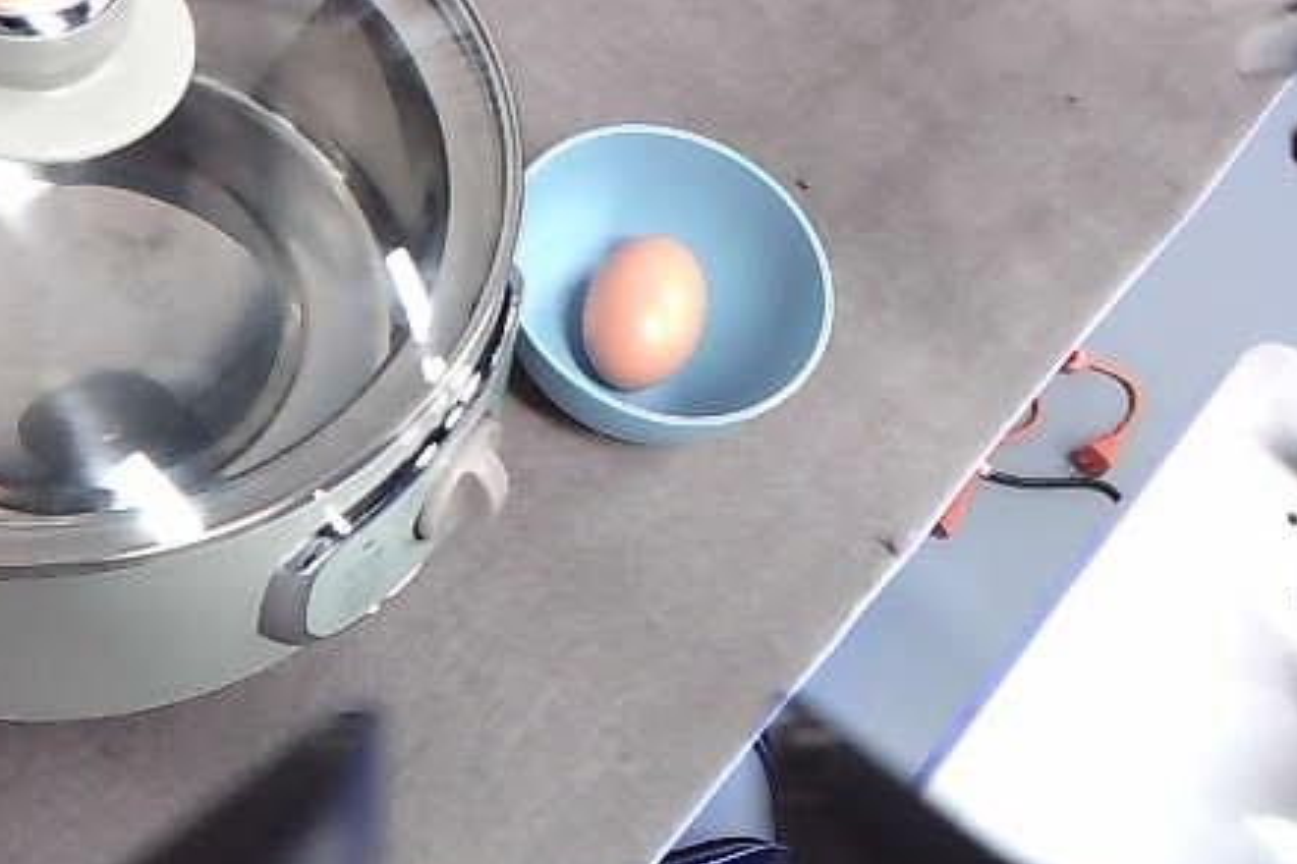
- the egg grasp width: 0.044m
